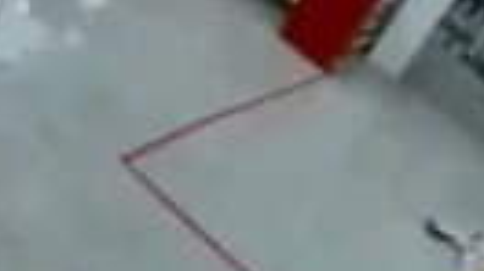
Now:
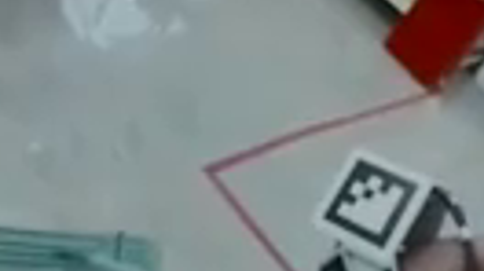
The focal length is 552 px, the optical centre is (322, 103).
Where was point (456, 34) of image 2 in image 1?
[346, 17]
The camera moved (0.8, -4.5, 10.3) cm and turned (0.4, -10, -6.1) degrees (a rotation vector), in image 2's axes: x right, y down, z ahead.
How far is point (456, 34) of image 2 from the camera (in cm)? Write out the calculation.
Same point in image 1: (346, 17)
Lens distortion: small
Corrected for the turn = (346, 17) rotated by (-0.4, 10, 6.1) degrees = (453, 27)
Disparity in y = 27 - 34 = -7 px, too small to triangulate
Estimated depth: about 219.8 cm
